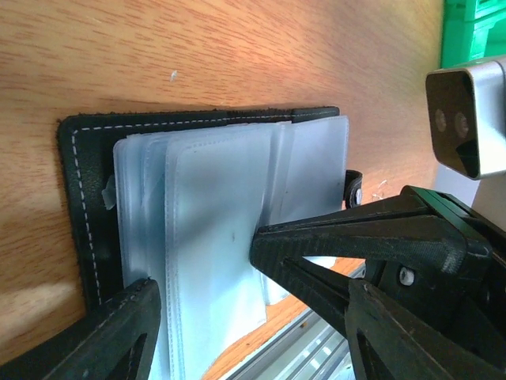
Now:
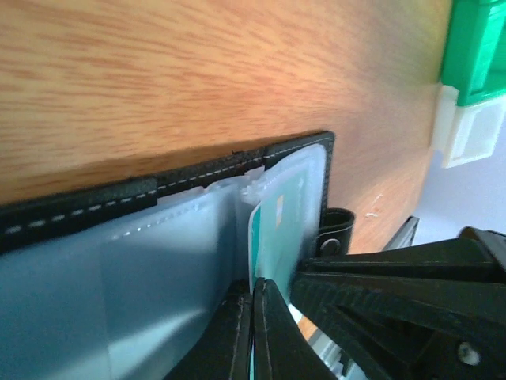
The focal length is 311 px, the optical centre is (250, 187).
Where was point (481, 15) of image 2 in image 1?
[466, 30]
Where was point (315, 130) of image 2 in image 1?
[327, 105]
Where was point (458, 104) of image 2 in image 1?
hidden
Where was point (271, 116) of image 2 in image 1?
[297, 88]
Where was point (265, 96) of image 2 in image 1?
[293, 73]
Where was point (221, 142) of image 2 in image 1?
[267, 98]
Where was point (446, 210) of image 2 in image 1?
hidden
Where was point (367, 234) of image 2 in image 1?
hidden
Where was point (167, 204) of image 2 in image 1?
[240, 124]
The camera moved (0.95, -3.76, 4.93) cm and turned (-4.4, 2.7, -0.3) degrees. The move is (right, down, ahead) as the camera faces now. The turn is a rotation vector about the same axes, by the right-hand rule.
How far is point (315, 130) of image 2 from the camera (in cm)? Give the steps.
Same point in image 1: (327, 105)
Lens distortion: small
With the camera's turn undone = (327, 105) rotated by (4.4, -2.7, 0.3) degrees = (314, 80)
Shift in y = 80 - 130 = -50 px
Pixels from centre = 80 - 187 = -107 px
Depth = (focal length · move down - pixels from centre · move ahead) / shift = (311 · (-3.76) - (-107) · 4.93) / (-50) = (-1169.36 - (-527.51)) / (-50) = -641.85 / (-50) = 12.8 cm
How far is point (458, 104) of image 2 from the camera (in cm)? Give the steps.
Same point in image 1: hidden, so can't triangulate
Depth by eye ≈ 36.4 cm
